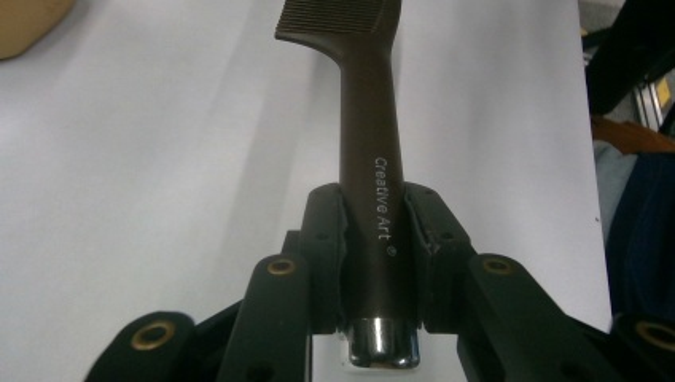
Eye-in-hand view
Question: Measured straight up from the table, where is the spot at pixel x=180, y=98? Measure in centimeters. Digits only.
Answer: 0.0

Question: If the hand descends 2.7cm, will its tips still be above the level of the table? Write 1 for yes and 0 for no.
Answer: 1.

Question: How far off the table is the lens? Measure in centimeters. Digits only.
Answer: 15.2

